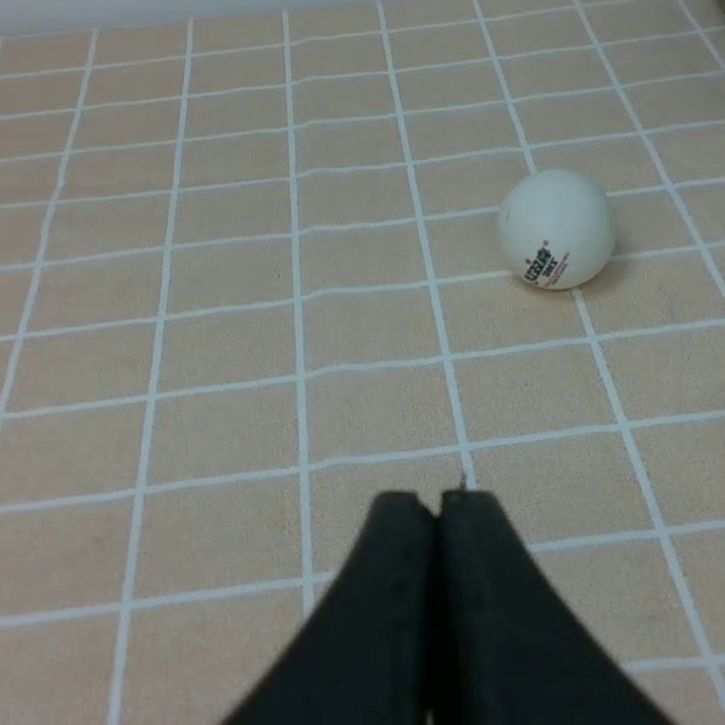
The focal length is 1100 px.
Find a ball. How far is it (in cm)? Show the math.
Position in the image: (557, 211)
Endpoints: (530, 176), (583, 281)
Size in the image = sqrt((583 - 530)**2 + (281 - 176)**2) = 118 px
Real size ~ 3.9 cm
Depth = focal length * real size / size in the image = 1100 * 3.9 / 118 = 36.4 cm
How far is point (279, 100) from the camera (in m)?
0.496
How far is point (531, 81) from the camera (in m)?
0.492
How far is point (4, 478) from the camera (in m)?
0.329
